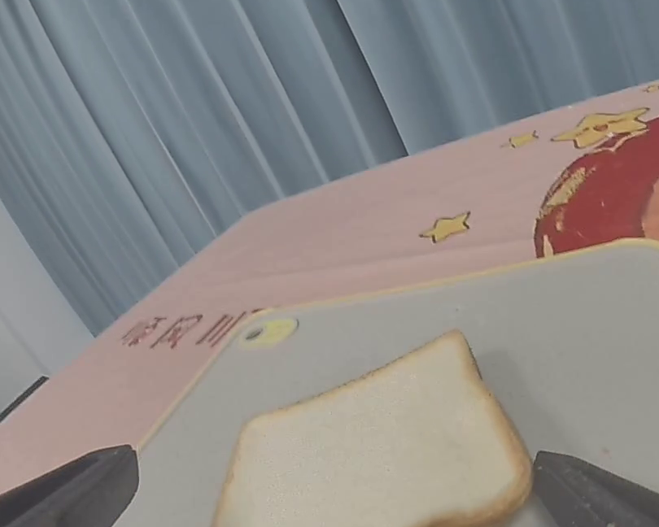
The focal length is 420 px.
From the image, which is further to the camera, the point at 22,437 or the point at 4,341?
the point at 4,341

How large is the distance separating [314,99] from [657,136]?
907 mm

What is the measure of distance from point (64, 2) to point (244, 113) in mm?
920

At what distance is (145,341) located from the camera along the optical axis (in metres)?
0.372

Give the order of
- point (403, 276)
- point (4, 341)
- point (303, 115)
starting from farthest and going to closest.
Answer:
point (4, 341) → point (303, 115) → point (403, 276)

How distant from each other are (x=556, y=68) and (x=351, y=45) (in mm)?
459

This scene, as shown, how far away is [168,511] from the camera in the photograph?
155 mm

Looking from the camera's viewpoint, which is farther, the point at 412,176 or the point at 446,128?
the point at 446,128

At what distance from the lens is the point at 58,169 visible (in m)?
1.903

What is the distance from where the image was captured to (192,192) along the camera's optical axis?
1.491m

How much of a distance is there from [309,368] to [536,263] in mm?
119

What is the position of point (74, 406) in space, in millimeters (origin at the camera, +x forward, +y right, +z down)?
(314, -213, 120)

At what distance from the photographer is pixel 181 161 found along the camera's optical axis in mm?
1440

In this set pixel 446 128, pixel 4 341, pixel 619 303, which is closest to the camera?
pixel 619 303

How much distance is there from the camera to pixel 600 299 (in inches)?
5.60

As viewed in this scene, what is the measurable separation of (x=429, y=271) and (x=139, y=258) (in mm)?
1978

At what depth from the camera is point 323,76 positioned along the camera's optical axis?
0.977 m

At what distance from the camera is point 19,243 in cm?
273.9

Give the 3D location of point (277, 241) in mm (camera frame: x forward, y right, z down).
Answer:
(443, -54, -23)

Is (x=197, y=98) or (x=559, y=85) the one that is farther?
(x=197, y=98)

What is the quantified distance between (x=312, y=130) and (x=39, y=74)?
1429 mm

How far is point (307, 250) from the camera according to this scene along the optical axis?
1.219ft

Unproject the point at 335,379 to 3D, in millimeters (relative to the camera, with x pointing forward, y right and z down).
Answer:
(185, 3, 52)
